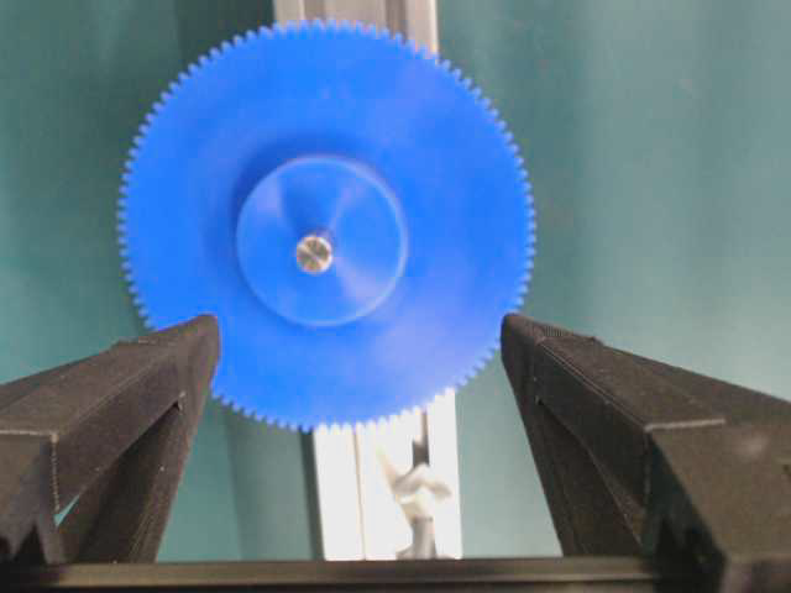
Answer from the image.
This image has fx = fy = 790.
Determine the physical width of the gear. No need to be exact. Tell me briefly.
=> About 15 cm, judging by the image.
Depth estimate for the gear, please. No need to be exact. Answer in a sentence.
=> It's roughly 28 cm from the lens.
